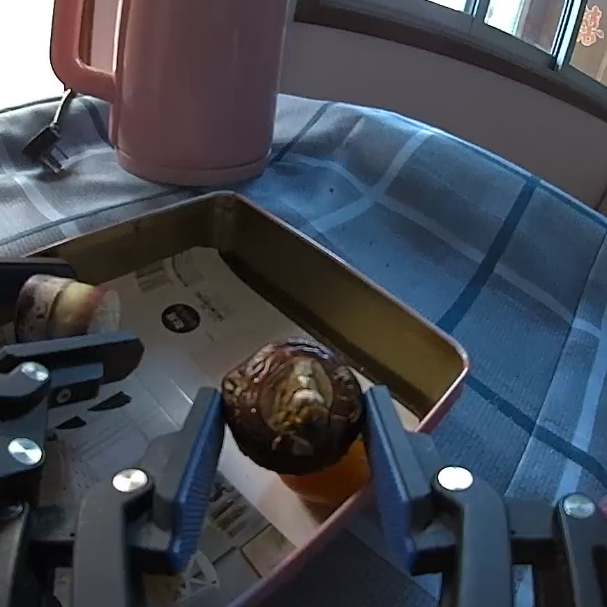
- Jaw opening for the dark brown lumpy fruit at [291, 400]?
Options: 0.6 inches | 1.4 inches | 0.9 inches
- 1.4 inches
